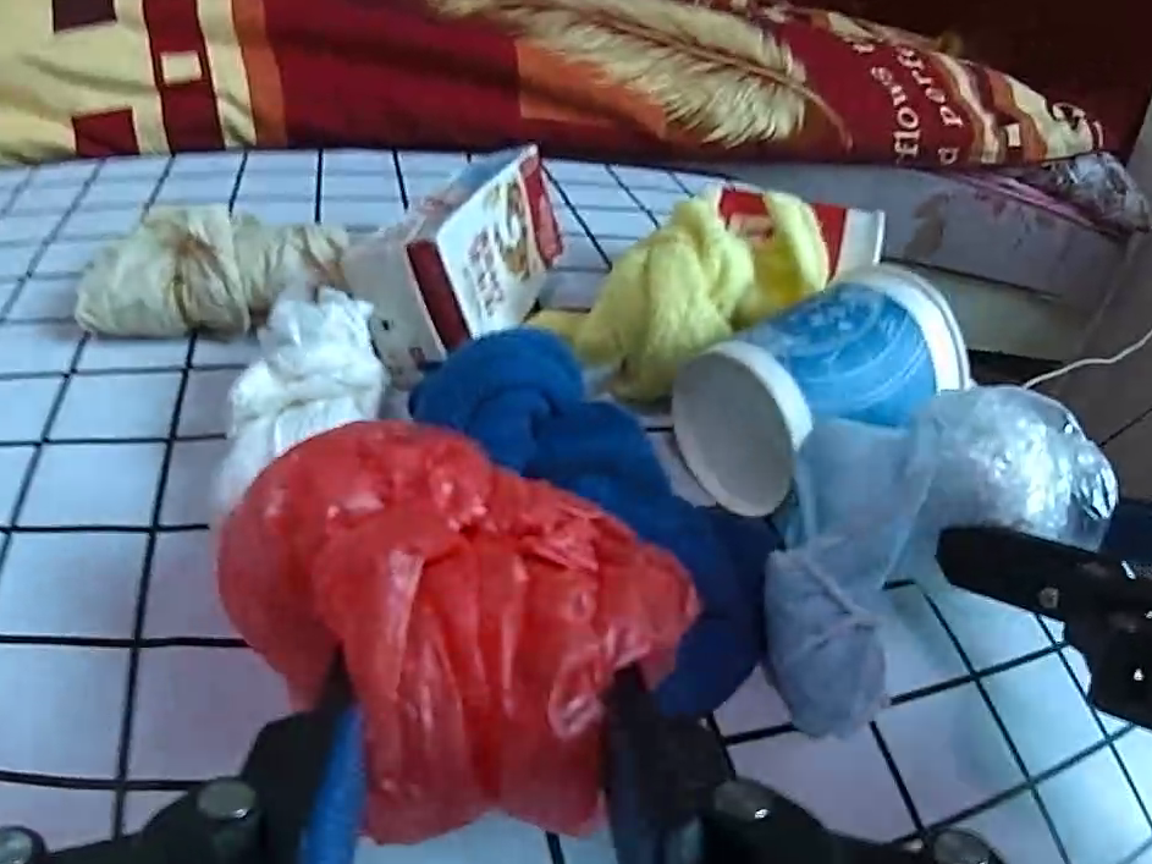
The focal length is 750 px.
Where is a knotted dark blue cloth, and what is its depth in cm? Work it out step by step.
Pixel: (576, 442)
Edge pixels: (476, 339), (756, 664)
Size in pixels = sqrt((756 - 476)^2 + (664 - 339)^2) = 429 px
Actual size: about 10.9 cm
Distance = focal length * actual size / size in pixels = 750 * 10.9 / 429 = 19.1 cm
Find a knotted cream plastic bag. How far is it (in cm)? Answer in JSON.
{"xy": [188, 273], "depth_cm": 24.1}
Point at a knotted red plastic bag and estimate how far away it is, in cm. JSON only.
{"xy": [455, 603], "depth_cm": 11.0}
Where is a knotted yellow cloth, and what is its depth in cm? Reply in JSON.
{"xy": [687, 297], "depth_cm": 22.4}
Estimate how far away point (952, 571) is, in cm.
16.2
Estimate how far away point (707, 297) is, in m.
0.228
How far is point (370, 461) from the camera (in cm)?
12.5
